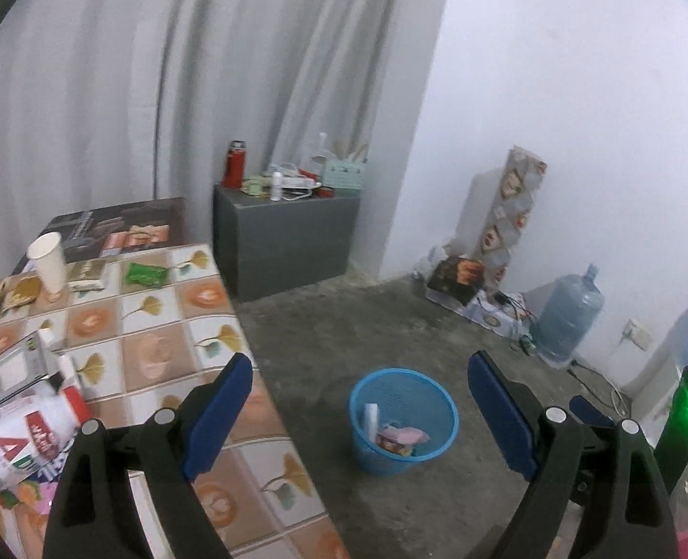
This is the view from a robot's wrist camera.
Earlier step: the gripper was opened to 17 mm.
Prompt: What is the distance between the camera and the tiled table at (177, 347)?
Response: 32.5 centimeters.

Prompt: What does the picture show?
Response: A gripper's two jaws are seen over a room with a patterned table, a blue basket on the floor and a grey cabinet by the curtains.

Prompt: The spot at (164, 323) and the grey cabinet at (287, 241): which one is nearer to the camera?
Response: The spot at (164, 323).

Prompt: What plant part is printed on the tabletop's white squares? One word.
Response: Leaves

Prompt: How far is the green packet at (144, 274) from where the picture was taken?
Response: 40.3 centimeters.

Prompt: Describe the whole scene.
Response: A table with a checked leaf-and-coffee-cup pattern stands on the left, holding a paper cup, a green packet and other small items. A blue basket with some rubbish in it sits on the bare grey floor, and a grey cabinet with assorted items on top stands by pale curtains. A large clear bluish water bottle is near the white wall on the right, and dark gripper jaws are in the foreground.

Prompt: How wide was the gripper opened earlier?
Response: 17 mm

